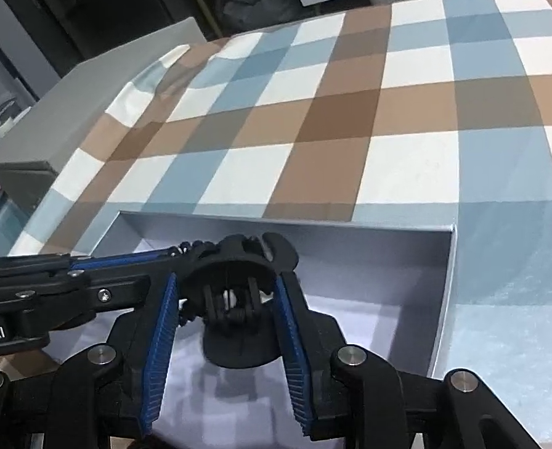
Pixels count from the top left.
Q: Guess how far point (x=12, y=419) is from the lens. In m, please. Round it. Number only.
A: 0.06
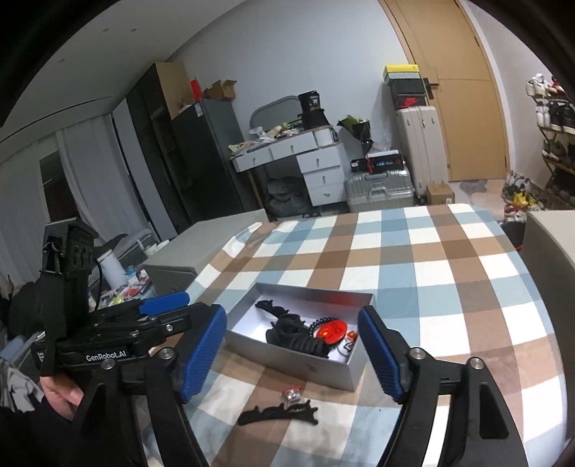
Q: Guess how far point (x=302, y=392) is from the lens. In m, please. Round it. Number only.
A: 0.21
